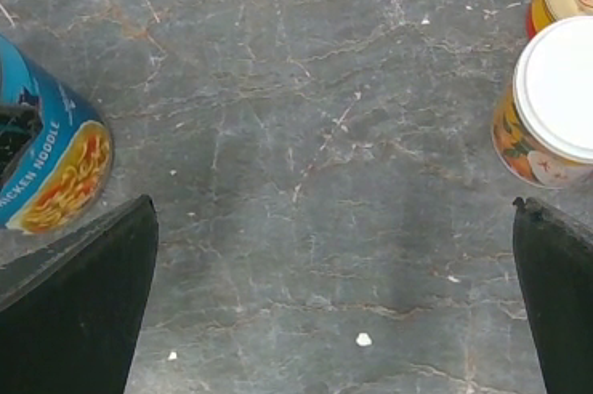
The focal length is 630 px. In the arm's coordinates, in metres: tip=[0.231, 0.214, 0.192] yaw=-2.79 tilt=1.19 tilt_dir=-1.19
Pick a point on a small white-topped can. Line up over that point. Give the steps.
Small white-topped can: at (587, 100)
Where the gripper would land: (362, 287)
Gap right in the picture ≈ 0.099 m
Gap up in the picture ≈ 0.070 m
Picture right, in the arm's axes = (cos(yaw), sin(yaw)) = (cos(-2.79), sin(-2.79)) = (-0.939, -0.344)
Picture up, in the arm's axes = (-sin(yaw), cos(yaw)) = (0.344, -0.939)
Move = gap right · picture right + gap up · picture up = 0.099 · (-0.939, -0.344) + 0.070 · (0.344, -0.939) = (-0.069, -0.100) m
Target = tip + move = (0.231, 0.214) + (-0.069, -0.100) = (0.162, 0.114) m
Length of the move = √((-0.069)² + (-0.100)²) = 0.121 m
Lined up to begin with (within 0.02 m)? 0.121 ≥ 0.02, so no
